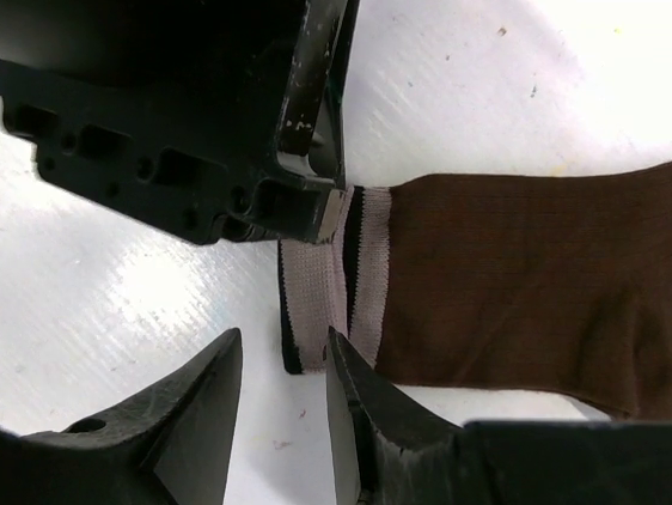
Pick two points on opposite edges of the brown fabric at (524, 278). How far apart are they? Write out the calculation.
True size ≈ 7.9 cm
Edge pixels: (524, 177), (524, 388)
Apparent size = 388 − 177 = 211 px
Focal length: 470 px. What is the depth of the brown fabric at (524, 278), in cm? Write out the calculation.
Depth = focal length × true size ÷ apparent size = 470 × 7.9 ÷ 211 = 17.6 cm
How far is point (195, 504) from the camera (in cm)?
9.1
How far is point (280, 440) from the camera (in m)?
0.185
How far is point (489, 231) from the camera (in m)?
0.175
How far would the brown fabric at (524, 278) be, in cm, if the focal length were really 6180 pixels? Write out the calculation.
Depth = focal length × true size ÷ apparent size = 6180 × 7.9 ÷ 211 = 231.4 cm
